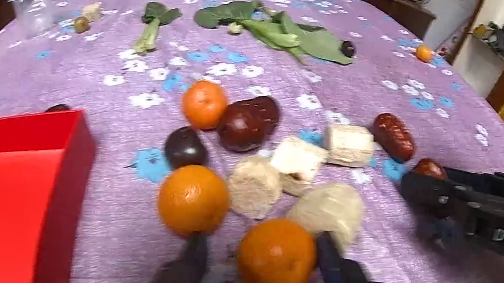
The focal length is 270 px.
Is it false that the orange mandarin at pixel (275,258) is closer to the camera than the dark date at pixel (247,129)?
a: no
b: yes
a
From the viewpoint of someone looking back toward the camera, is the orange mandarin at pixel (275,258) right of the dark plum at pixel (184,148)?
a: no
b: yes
a
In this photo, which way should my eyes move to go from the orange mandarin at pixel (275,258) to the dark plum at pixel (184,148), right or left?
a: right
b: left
b
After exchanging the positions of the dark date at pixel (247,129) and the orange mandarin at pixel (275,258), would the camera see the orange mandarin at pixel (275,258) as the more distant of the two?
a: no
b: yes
b
